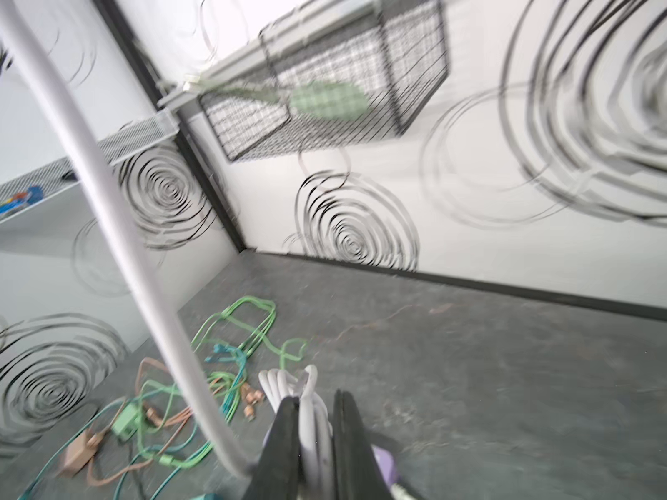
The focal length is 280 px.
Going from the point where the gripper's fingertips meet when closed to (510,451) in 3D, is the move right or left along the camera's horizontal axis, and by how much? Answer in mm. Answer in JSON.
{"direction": "right", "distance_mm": 189}

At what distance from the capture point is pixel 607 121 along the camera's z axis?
1.052 ft

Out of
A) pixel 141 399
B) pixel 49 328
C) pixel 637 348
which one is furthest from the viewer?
pixel 49 328

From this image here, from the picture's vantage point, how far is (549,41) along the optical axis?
0.307 metres

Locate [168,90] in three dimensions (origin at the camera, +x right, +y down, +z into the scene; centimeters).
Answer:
(-42.0, -38.0, 67.8)

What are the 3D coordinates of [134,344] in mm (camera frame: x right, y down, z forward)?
(-517, 230, 693)

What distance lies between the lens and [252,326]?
0.575m

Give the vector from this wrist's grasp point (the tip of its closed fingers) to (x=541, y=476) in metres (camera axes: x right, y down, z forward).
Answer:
(0.205, 0.152, 0.188)

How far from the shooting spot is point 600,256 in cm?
39.4

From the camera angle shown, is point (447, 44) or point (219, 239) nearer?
point (447, 44)

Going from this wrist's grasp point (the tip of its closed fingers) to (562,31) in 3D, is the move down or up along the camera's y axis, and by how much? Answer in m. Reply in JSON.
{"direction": "up", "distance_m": 0.256}

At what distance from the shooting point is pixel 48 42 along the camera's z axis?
0.526 meters

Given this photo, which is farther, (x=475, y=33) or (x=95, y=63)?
(x=95, y=63)

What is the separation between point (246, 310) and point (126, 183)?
424 mm

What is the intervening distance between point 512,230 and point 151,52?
0.834 m

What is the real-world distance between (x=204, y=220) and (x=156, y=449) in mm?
559

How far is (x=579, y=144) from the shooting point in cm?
34.4

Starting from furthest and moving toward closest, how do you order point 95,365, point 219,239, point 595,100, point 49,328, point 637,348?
1. point 219,239
2. point 95,365
3. point 49,328
4. point 637,348
5. point 595,100

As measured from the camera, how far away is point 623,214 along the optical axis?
0.358m

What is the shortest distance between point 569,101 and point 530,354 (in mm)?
281

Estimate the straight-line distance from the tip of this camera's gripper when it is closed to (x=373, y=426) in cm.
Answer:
31.3

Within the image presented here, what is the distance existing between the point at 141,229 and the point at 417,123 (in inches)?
26.99

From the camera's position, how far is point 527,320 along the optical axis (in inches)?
16.04

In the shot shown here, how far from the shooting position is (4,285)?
50.7 centimetres

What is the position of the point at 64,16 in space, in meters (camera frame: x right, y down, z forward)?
(-0.563, -0.459, 0.541)

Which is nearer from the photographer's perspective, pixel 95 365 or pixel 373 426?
pixel 373 426

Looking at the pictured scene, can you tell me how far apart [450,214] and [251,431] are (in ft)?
1.453
